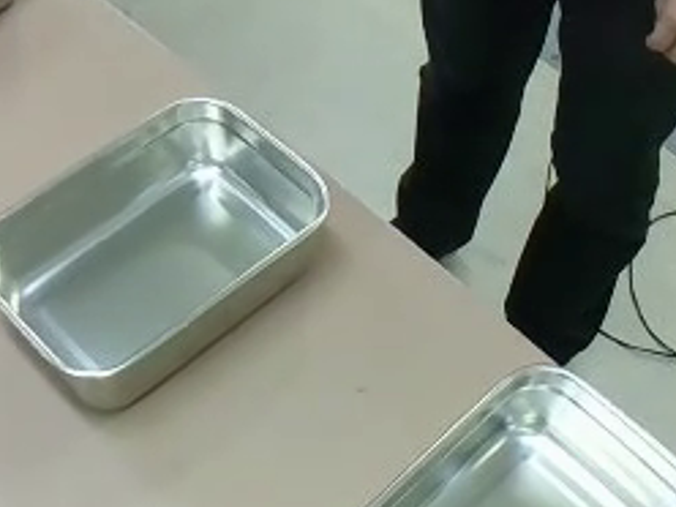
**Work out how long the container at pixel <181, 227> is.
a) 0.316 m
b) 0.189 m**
b

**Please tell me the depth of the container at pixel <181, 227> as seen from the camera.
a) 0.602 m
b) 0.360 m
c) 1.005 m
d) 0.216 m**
a

